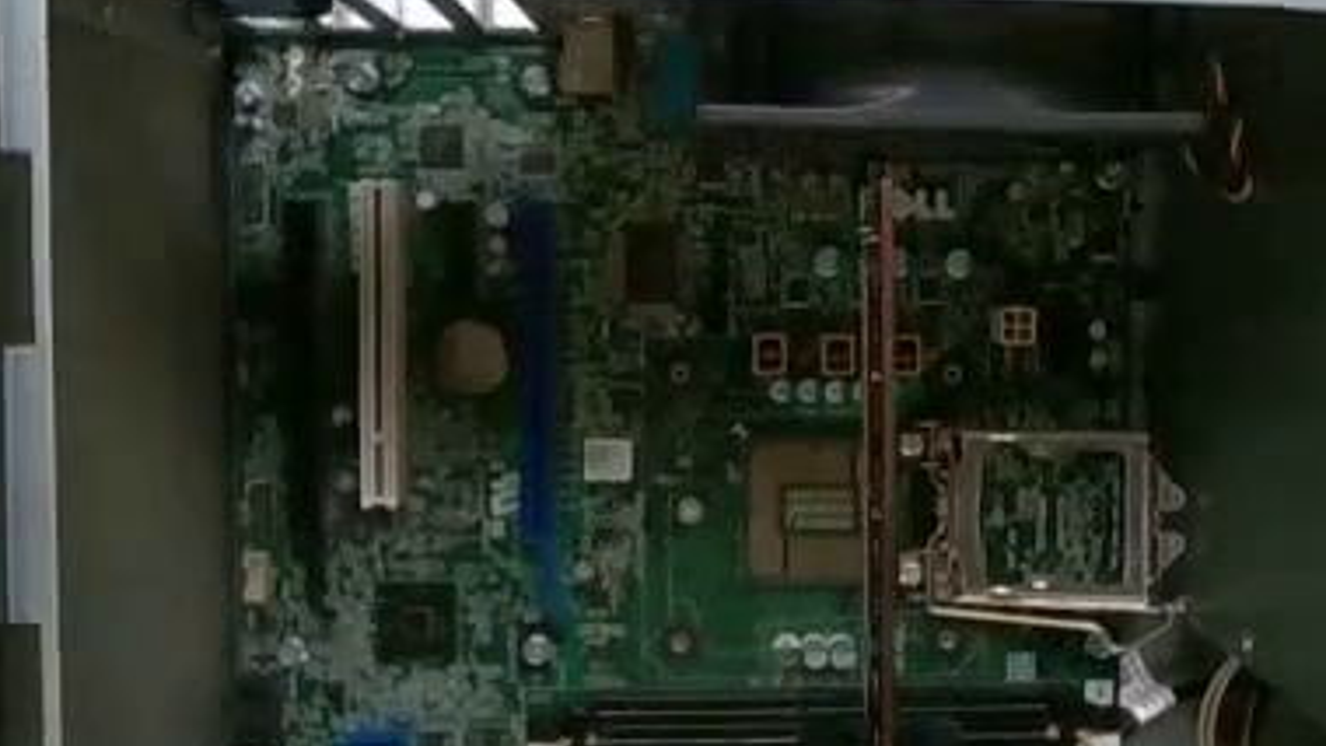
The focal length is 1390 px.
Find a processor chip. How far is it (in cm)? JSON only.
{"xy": [799, 474], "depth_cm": 38.1}
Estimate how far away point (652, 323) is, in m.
0.38
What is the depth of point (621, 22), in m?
0.35
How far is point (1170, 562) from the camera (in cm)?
36.2
